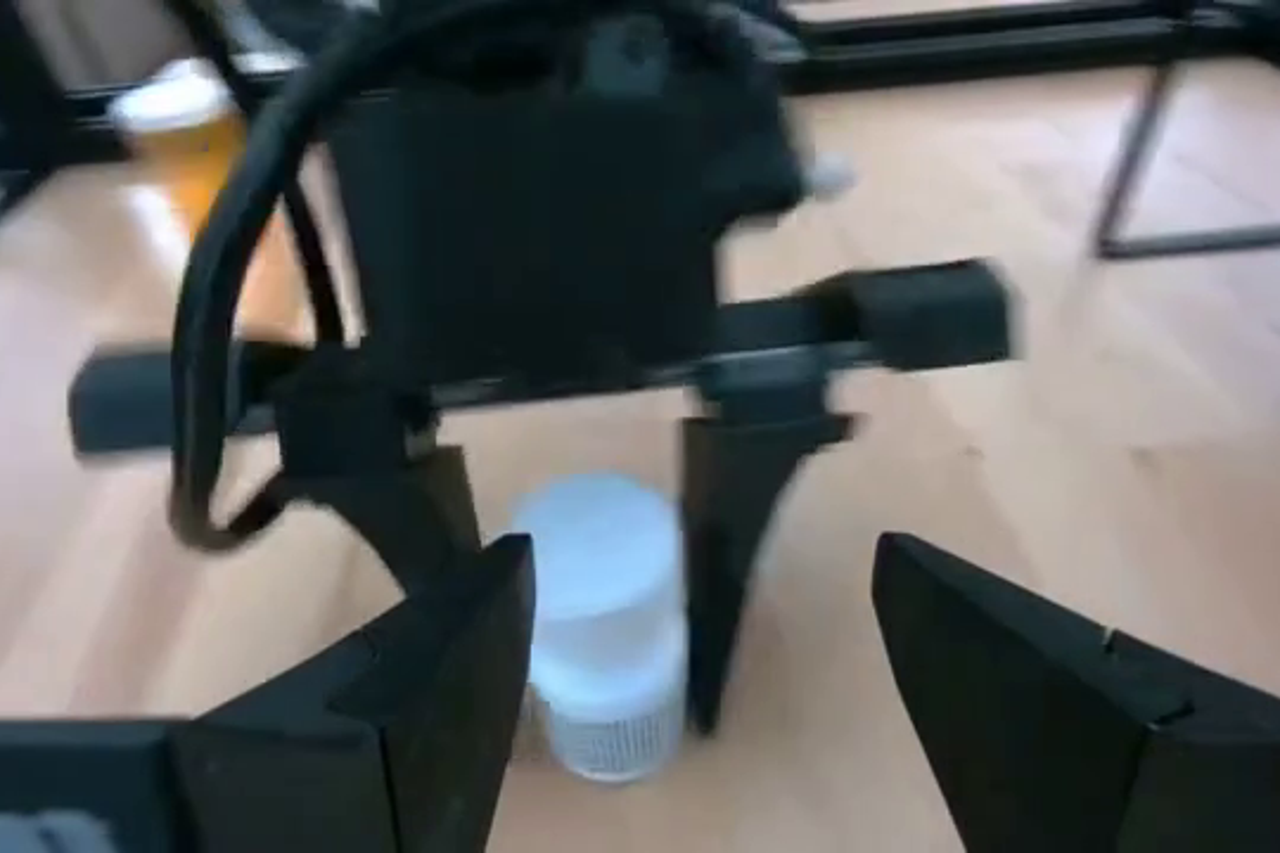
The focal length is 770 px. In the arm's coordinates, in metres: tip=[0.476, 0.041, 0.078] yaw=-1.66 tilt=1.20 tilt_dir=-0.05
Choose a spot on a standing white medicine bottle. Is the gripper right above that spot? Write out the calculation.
Standing white medicine bottle: at (598, 621)
Going straight down, the gripper lands at: (710, 815)
Offset right in the picture: about -0.018 m
Offset up in the picture: about 0.009 m
Picture right, in the arm's axes = (cos(yaw), sin(yaw)) = (cos(-1.66), sin(-1.66)) = (-0.089, -0.996)
Picture up, in the arm's axes = (-sin(yaw), cos(yaw)) = (0.996, -0.089)
Move = offset right * picture right + offset up * picture up = -0.018 * (-0.089, -0.996) + 0.009 * (0.996, -0.089) = (0.011, 0.017) m
New position = tip + move = (0.476, 0.041) + (0.011, 0.017) = (0.487, 0.058) m
Distance to move = sqrt(0.011^2 + 0.017^2) = 0.02025 m
Lined up (within 0.02 m)? 0.02025 >= 0.02, so no
